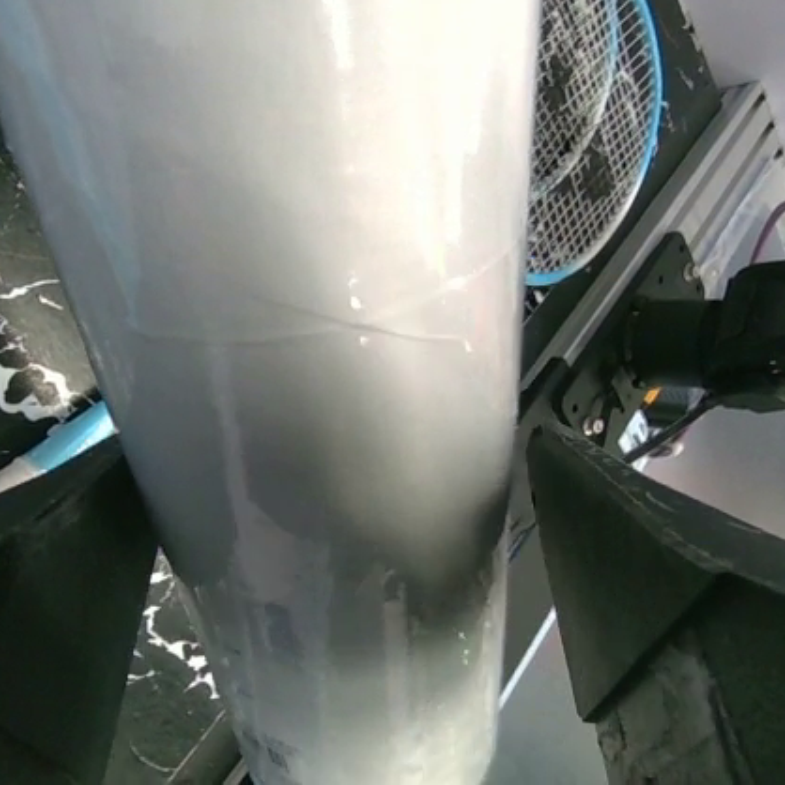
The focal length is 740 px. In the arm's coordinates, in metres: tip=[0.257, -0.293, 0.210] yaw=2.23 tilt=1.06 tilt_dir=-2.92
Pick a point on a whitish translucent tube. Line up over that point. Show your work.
Whitish translucent tube: at (261, 85)
Going straight down, the gripper lands at: (68, 399)
Offset right in the picture: about -0.058 m, after correcting for the viewing angle (in raw pixels, the point is right of the landing spot)
Offset up in the picture: about 0.038 m
Picture right, in the arm's axes = (cos(yaw), sin(yaw)) = (cos(2.23), sin(2.23)) = (-0.612, 0.790)
Picture up, in the arm's axes = (-sin(yaw), cos(yaw)) = (-0.790, -0.612)
Move = offset right * picture right + offset up * picture up = -0.058 * (-0.612, 0.790) + 0.038 * (-0.790, -0.612) = (0.005, -0.069) m
Goal = tip + move = (0.257, -0.293) + (0.005, -0.069) = (0.262, -0.362) m
Distance to move = sqrt(0.005^2 + (-0.069)^2) = 0.069 m
Lined up already (within 0.02 m)? 0.069 >= 0.02, so no
